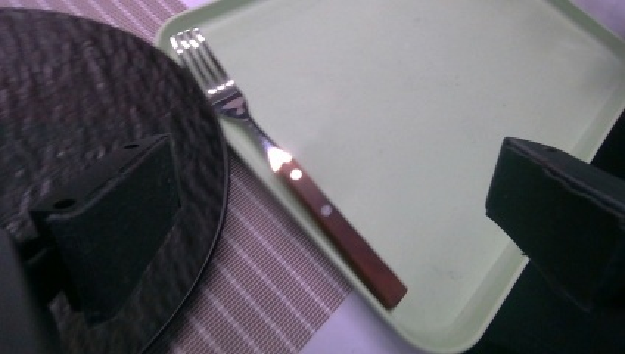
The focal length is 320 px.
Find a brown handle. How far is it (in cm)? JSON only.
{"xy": [382, 283], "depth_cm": 16.9}
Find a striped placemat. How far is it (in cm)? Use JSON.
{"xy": [271, 291], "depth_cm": 16.8}
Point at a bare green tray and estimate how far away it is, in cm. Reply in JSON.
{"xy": [391, 86], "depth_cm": 24.4}
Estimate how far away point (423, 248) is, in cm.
19.4
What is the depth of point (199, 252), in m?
0.148
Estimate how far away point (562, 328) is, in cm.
18.5
